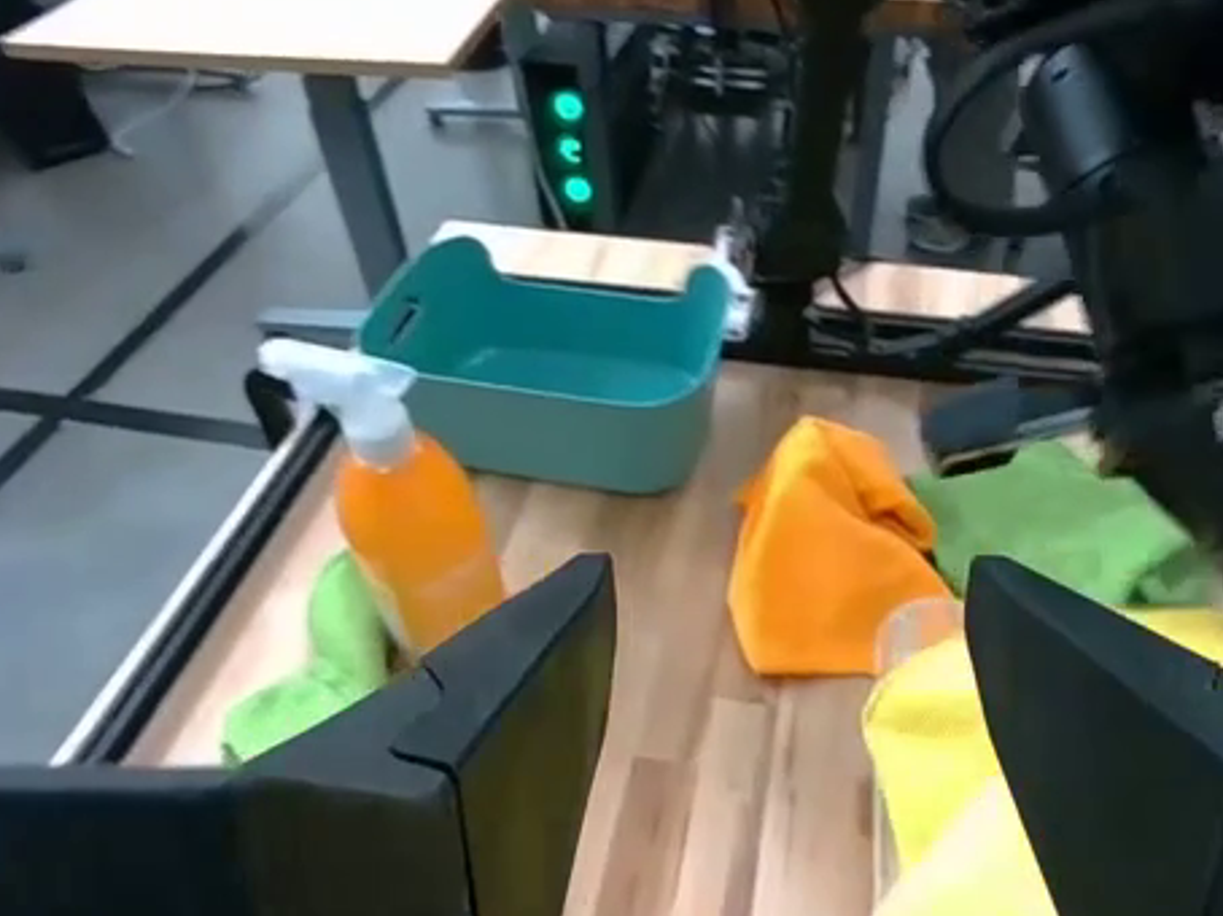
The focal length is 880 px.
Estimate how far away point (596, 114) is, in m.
2.337
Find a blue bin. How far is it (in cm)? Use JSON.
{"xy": [558, 429], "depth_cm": 65.8}
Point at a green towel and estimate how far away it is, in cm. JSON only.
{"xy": [1054, 518], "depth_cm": 68.0}
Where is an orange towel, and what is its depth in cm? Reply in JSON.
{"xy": [839, 532], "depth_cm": 60.9}
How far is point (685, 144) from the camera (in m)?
2.894
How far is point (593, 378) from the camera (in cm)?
81.0
